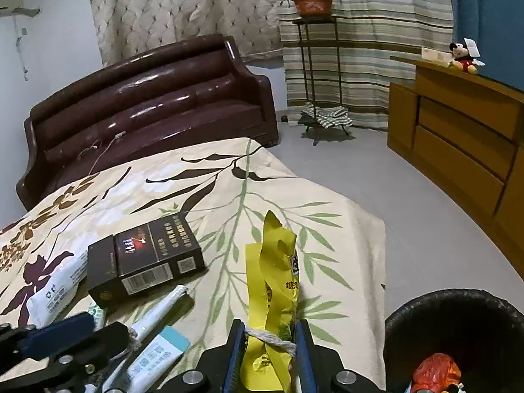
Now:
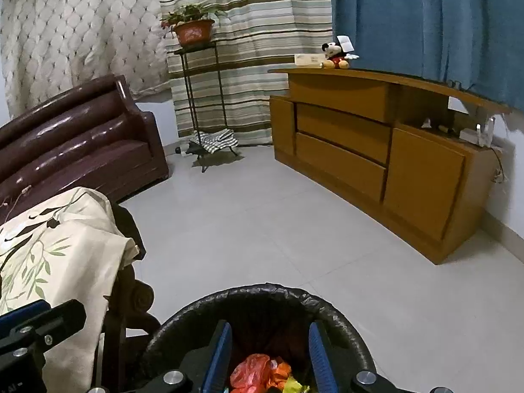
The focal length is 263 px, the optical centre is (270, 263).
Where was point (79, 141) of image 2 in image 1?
[181, 95]
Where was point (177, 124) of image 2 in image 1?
[287, 92]
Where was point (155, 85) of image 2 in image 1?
[265, 51]
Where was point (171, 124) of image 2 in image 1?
[282, 91]
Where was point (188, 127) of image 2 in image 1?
[299, 97]
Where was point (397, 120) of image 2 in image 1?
[521, 140]
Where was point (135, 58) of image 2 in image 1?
[245, 22]
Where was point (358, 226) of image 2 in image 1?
[468, 234]
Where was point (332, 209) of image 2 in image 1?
[445, 210]
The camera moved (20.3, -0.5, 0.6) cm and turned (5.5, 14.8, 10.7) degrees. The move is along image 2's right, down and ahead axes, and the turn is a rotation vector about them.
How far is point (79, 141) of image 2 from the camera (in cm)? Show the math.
In image 1: (181, 95)
Lens distortion: too large to triangulate
Estimated depth ≈ 151.8 cm
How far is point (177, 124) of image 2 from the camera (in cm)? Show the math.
In image 1: (287, 92)
Lens distortion: too large to triangulate
Estimated depth ≈ 204.0 cm
